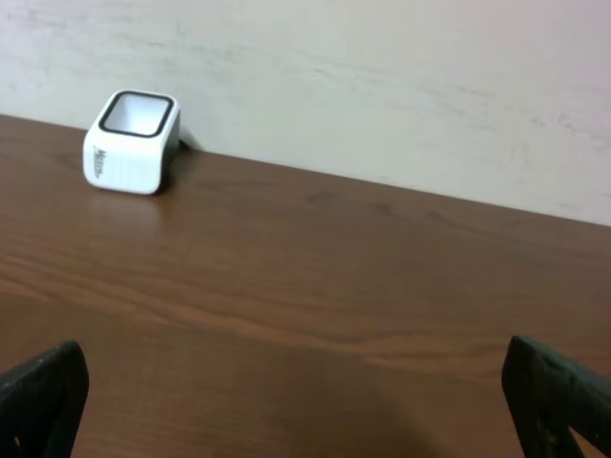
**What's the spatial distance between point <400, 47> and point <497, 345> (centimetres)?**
They're about 37.2 cm apart.

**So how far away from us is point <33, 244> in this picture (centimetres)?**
Roughly 36.2 cm.

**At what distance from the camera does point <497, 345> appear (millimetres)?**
Close to 361 mm.

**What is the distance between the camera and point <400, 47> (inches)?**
Maybe 20.7 in.

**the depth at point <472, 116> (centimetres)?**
Roughly 56.4 cm from the viewpoint.

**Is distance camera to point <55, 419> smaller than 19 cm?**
Yes

